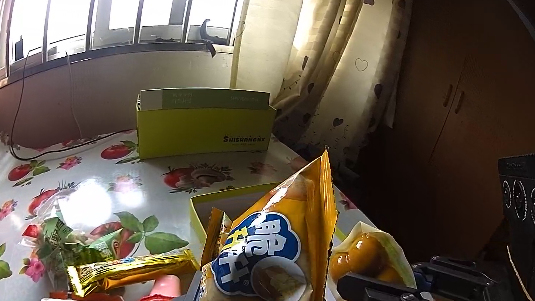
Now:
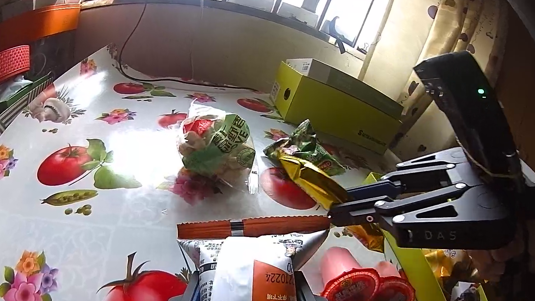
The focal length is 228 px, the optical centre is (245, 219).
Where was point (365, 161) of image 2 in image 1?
[227, 171]
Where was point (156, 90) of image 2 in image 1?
[38, 167]
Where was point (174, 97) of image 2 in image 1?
[48, 171]
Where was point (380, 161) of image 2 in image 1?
[254, 161]
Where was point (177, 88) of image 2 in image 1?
[54, 158]
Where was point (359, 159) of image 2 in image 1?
[220, 170]
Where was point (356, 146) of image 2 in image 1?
[225, 154]
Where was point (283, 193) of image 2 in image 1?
hidden
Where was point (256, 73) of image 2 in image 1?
[134, 109]
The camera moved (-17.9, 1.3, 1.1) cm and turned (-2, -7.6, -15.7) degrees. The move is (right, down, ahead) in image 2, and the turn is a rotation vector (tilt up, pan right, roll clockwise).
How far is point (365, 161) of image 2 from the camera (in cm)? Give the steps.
In image 1: (227, 171)
Lens distortion: too large to triangulate
Estimated depth ≈ 37.9 cm
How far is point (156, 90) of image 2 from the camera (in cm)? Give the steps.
In image 1: (38, 167)
Lens distortion: too large to triangulate
Estimated depth ≈ 35.4 cm
